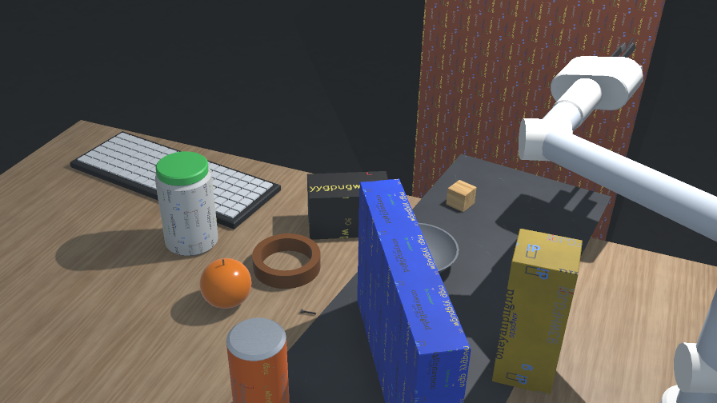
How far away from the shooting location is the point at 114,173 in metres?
1.320

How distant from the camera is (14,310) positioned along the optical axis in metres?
1.058

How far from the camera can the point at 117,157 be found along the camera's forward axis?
1.362m

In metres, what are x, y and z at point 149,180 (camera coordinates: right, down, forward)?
(-0.353, -0.036, 1.301)

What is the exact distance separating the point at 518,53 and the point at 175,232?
1177mm

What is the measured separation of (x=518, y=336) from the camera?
91.1 centimetres

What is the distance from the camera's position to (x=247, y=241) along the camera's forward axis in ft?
3.915

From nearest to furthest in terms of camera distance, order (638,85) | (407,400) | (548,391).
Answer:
1. (407,400)
2. (548,391)
3. (638,85)

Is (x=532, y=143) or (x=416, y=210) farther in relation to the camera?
(x=416, y=210)

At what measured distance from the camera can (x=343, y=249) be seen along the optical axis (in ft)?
3.879

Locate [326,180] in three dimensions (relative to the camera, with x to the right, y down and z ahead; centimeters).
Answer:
(-5.0, -3.3, 119.4)

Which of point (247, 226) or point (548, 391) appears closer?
point (548, 391)

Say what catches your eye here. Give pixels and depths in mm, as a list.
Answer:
- box (406, 303): 786 mm
- jar (186, 203): 1101 mm
- keyboard (138, 173): 1318 mm

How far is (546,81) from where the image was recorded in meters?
2.003

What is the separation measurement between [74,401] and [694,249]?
2.249 meters

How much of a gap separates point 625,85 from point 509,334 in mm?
396

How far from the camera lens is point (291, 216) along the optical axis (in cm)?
125.1

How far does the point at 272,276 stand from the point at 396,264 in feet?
1.008
